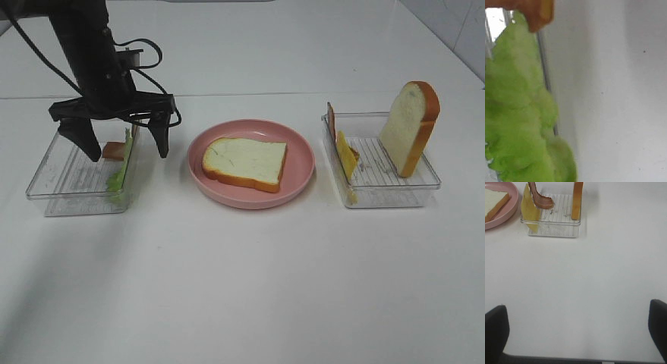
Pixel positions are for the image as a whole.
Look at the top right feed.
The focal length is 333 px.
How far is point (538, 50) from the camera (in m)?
0.17
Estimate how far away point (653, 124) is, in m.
0.19
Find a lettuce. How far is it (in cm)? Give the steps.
Location: (522, 143)
Endpoints: (495, 171), (570, 148)
Apparent size = sqrt((570 - 495)^2 + (171 - 148)^2) = 78 px
Real size: about 4.4 cm
Distance from the camera = focal length * real size / apparent size = 333 * 4.4 / 78 = 18.8 cm
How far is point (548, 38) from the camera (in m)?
0.17
